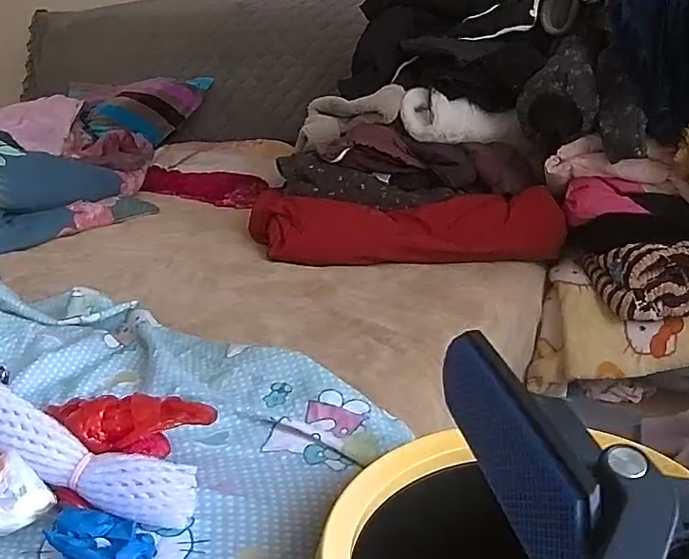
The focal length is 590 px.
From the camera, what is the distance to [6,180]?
97.2 centimetres

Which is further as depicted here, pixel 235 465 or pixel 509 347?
pixel 509 347

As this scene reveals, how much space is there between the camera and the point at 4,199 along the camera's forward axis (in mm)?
960

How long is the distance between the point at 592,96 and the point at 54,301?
880 mm

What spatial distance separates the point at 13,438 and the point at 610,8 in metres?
1.038

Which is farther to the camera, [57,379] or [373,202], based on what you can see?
[373,202]

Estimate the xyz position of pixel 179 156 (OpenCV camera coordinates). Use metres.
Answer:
(-0.478, -0.356, 1.633)

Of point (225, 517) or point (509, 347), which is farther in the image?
point (509, 347)

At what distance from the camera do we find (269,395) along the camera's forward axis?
0.513m

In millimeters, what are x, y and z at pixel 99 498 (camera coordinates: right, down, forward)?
(-139, 139, 318)

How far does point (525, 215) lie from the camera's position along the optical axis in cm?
95.8

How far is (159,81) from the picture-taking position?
5.778 feet

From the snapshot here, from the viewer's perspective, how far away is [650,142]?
0.813 metres

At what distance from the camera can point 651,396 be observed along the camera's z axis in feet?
2.879

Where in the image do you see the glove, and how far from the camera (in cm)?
[114, 553], 27.8 cm

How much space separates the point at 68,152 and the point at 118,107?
410 millimetres

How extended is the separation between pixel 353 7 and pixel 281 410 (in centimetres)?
143.2

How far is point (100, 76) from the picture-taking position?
1980 mm
